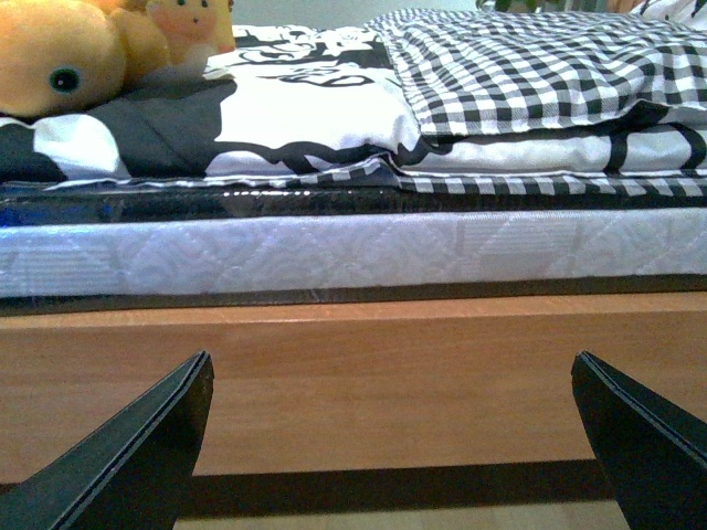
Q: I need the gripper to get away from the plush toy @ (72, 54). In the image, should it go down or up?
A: down
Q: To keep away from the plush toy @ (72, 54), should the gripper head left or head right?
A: right
